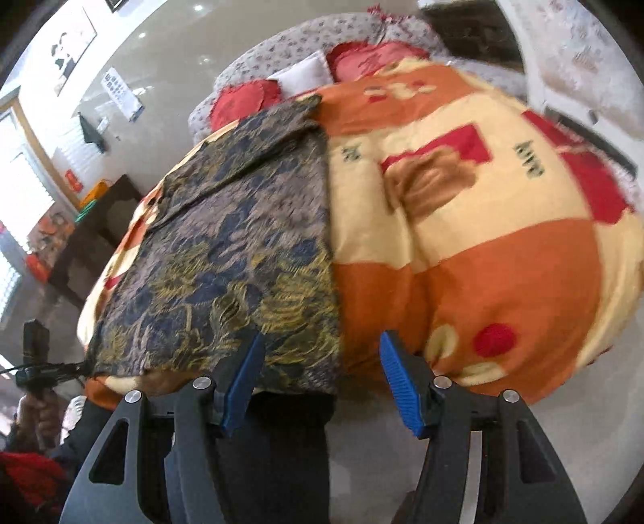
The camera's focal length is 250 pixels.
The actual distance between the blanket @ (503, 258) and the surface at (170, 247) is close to 41.6 centimetres.
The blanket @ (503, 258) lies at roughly 15.3 centimetres from the camera.
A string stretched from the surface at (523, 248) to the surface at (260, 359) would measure 19.6 centimetres.
